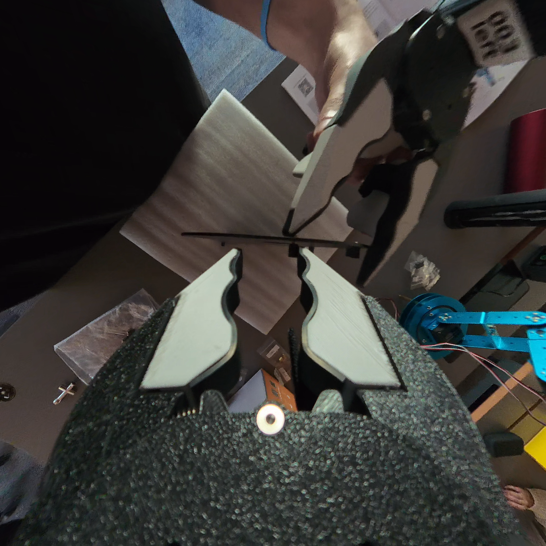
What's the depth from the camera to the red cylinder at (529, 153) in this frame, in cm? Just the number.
41.9
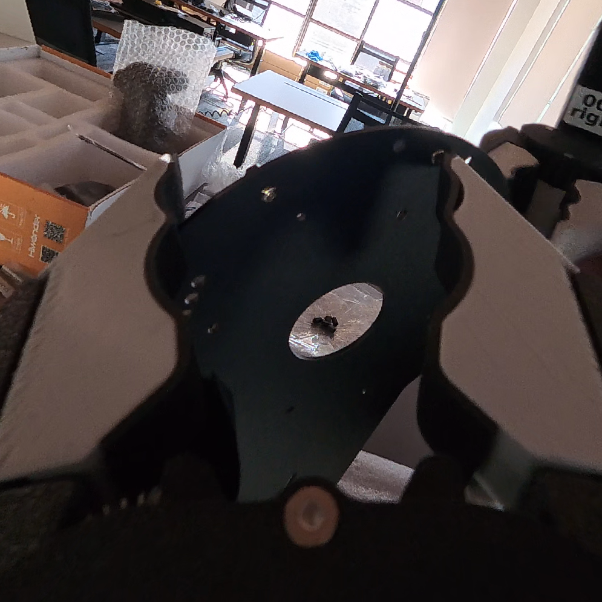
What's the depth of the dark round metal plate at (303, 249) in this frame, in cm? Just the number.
15.3
